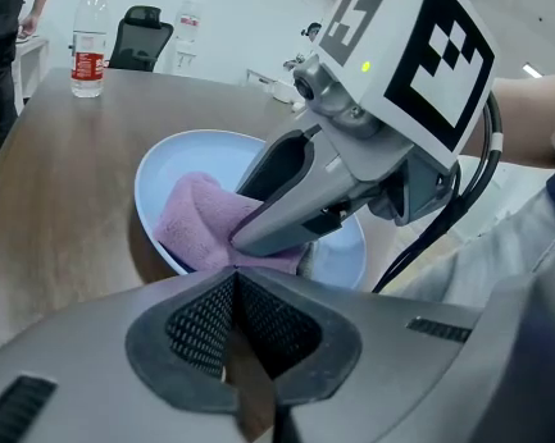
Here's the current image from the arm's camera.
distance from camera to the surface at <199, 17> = 1408 millimeters.
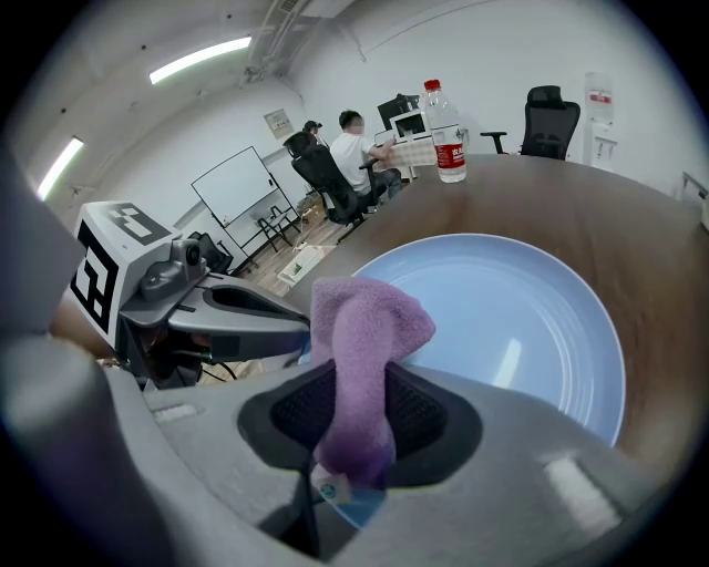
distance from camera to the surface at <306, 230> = 2846 millimeters.
